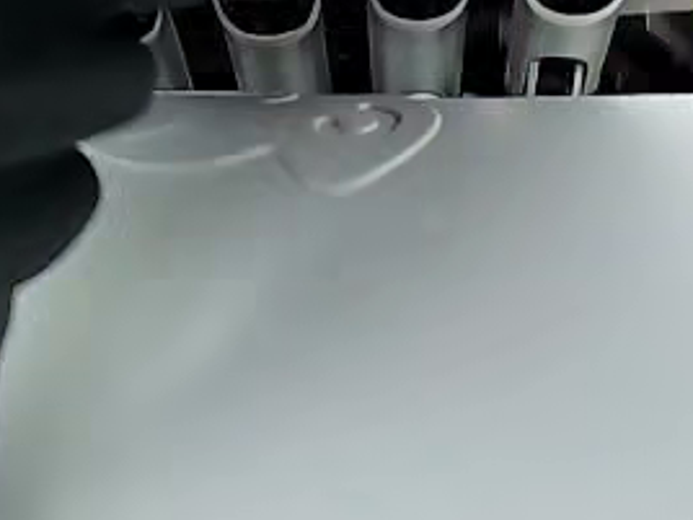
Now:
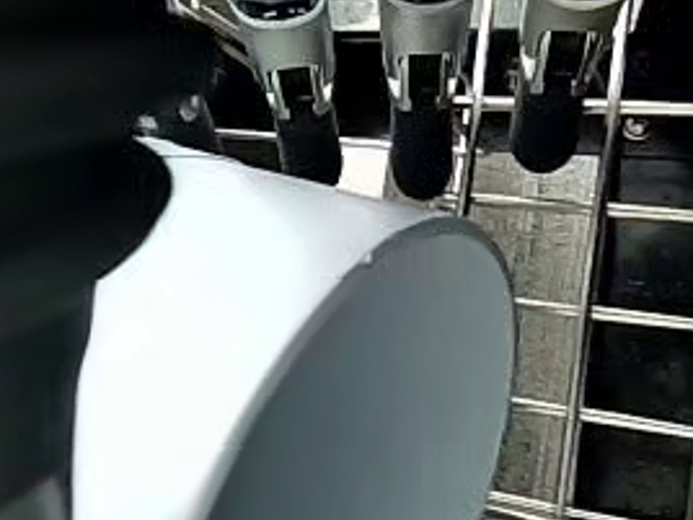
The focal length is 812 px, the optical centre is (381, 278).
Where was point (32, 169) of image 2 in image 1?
on the gripper
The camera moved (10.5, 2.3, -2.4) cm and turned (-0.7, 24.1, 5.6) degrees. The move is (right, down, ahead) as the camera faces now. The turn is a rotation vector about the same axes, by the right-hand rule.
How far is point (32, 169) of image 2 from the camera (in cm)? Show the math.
Same point in image 1: it moves with the camera, so can't triangulate
Depth by eye ≈ 5.5 cm
